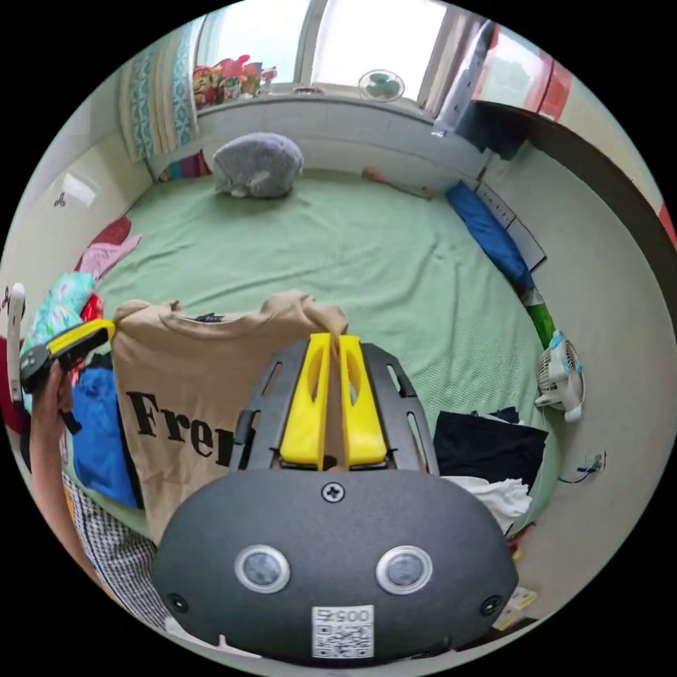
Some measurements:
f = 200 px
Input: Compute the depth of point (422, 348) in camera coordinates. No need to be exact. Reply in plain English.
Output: Point (422, 348) has a depth from the camera of 42 centimeters.
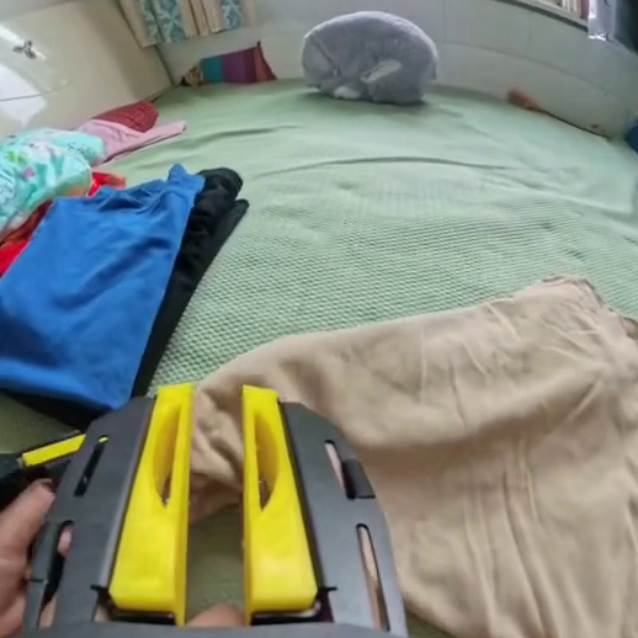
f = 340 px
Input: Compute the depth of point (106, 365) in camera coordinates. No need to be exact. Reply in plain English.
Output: Point (106, 365) has a depth from the camera of 24 centimeters.
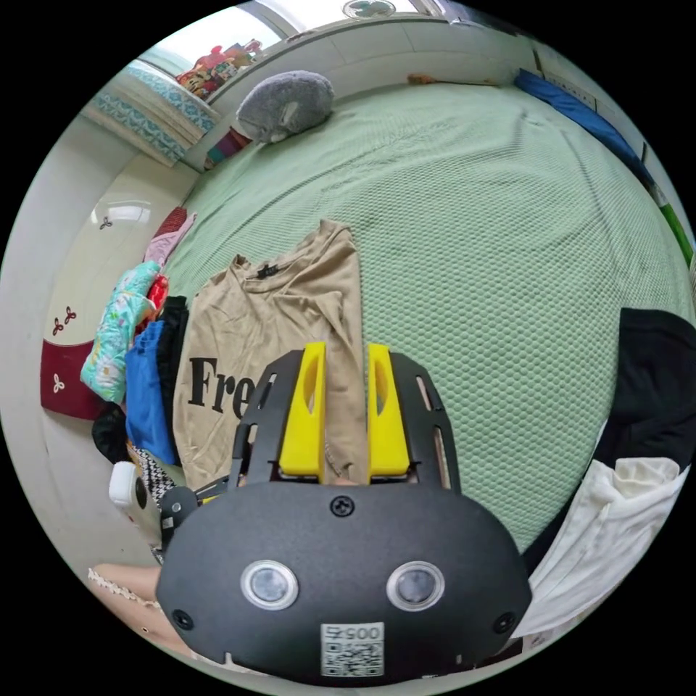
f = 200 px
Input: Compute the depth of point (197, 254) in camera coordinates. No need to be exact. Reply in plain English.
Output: Point (197, 254) has a depth from the camera of 45 centimeters.
